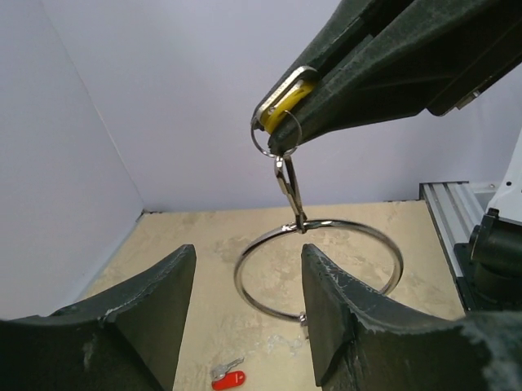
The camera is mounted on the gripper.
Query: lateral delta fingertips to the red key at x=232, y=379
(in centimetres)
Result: 3.8 cm left
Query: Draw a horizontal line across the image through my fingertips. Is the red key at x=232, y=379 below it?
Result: yes
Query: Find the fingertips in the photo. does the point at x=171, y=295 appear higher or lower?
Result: lower
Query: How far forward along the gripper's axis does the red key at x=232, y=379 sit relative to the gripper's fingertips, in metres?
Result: ~0.031 m
